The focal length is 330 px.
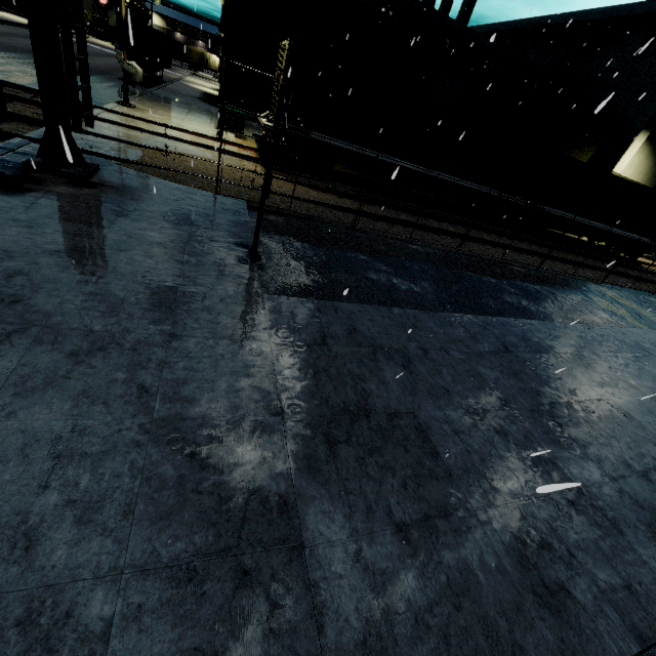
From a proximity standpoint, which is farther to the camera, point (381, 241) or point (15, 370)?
point (381, 241)

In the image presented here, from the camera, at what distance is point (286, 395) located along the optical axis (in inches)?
150

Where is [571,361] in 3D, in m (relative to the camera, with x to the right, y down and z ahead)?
(5.08, 0.69, 6.84)

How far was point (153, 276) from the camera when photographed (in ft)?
16.2

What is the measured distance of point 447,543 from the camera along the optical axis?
2949 millimetres

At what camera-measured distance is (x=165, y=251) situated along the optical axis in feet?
18.5

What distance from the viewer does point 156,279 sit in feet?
16.1

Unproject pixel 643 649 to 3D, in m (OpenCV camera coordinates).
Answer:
(2.61, 2.66, 2.71)

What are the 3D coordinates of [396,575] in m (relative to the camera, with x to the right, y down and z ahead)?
(0.54, 1.98, 2.62)

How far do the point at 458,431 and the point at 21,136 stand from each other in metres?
11.3

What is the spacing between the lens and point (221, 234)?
22.5ft

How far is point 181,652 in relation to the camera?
6.42 feet

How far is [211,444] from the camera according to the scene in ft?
10.1

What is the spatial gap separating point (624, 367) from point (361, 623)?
8325mm

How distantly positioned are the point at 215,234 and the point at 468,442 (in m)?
5.93

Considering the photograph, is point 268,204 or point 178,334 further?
point 268,204

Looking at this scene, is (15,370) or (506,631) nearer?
(506,631)

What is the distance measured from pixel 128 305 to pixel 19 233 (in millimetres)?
2321

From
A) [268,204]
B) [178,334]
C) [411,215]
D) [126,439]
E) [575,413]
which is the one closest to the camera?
[126,439]

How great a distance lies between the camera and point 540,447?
4.37 m

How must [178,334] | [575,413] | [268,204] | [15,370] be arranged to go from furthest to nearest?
1. [268,204]
2. [575,413]
3. [178,334]
4. [15,370]

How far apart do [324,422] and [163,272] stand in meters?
3.50

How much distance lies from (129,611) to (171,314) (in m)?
3.16
